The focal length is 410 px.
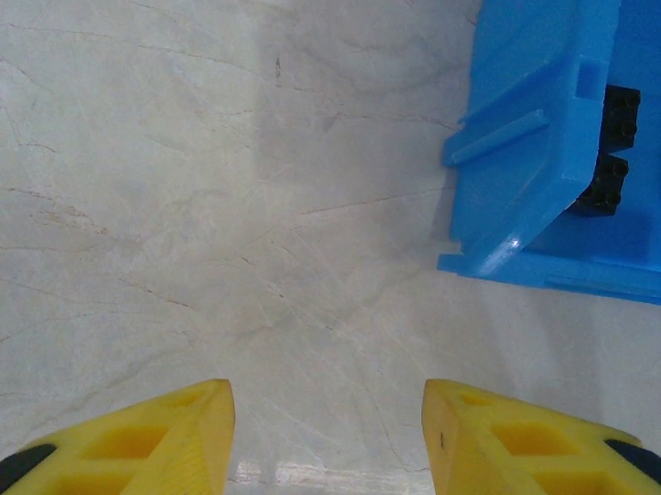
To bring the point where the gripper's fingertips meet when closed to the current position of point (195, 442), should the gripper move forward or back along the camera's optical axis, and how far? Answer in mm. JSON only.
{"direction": "back", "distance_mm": 24}

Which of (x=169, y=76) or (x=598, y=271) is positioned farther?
(x=169, y=76)

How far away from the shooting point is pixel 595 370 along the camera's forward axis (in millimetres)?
245

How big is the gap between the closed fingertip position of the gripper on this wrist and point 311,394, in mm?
144

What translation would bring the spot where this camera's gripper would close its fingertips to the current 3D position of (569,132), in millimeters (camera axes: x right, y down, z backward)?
(74, -71, -30)

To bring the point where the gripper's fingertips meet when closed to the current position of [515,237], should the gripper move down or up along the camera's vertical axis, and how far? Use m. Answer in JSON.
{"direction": "up", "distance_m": 0.039}

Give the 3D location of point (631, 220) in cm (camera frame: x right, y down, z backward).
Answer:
(18.4, -1.7, -24.1)

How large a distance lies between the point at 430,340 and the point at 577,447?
0.578 feet

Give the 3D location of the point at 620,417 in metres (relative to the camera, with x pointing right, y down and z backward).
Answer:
(0.182, 0.104, -0.247)

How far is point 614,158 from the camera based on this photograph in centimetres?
21.9

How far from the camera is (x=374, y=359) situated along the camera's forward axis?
232 mm

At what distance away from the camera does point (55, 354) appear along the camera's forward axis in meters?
0.214

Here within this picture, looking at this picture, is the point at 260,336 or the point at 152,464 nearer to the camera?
the point at 152,464

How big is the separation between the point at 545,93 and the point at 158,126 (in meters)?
0.184

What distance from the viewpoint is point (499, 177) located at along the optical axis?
177 mm

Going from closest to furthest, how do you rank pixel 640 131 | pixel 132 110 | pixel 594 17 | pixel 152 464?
pixel 152 464 → pixel 594 17 → pixel 132 110 → pixel 640 131

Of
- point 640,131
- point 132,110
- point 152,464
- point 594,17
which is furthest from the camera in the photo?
point 640,131

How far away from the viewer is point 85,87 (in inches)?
8.41

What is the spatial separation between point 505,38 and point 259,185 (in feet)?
0.465

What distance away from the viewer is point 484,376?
0.238 m

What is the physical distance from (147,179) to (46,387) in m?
0.123

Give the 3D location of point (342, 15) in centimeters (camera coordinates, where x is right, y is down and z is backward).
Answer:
(1.0, -13.1, -22.6)

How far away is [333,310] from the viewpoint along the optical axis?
22.9cm

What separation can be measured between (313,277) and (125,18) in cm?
17.3

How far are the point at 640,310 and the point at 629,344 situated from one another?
0.87 inches

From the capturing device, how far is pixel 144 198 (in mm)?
217
